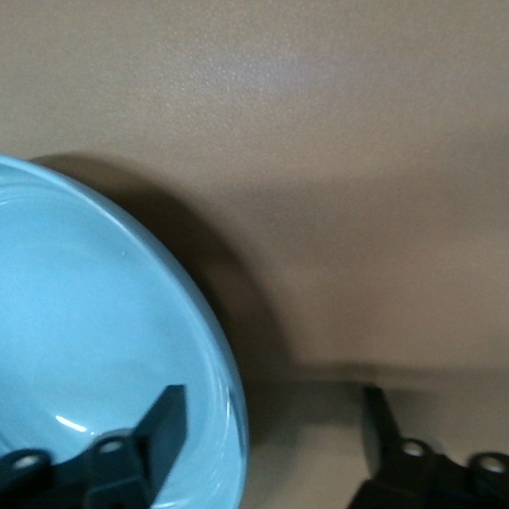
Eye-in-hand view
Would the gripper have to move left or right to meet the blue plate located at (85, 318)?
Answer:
Looks like left.
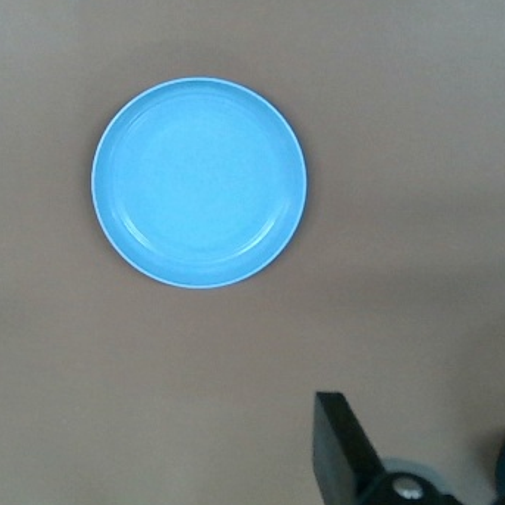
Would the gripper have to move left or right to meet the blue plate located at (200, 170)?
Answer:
Looks like right.
